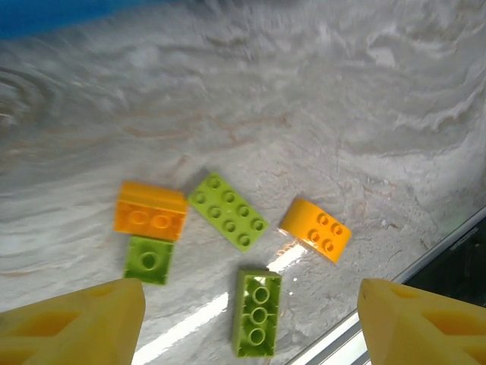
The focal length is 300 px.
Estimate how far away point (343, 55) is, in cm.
29.2
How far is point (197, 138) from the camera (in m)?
0.249
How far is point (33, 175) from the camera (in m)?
0.215
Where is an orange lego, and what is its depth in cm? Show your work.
Position in the image: (306, 220)
Opposite edges: (288, 210), (344, 246)
Size in pixels = √((344 - 288)² + (246 - 210)²) = 67 px
Physical size ≈ 5.8 cm
Distance from the camera = focal length × physical size / size in pixels = 300 × 5.8 / 67 = 26.0 cm
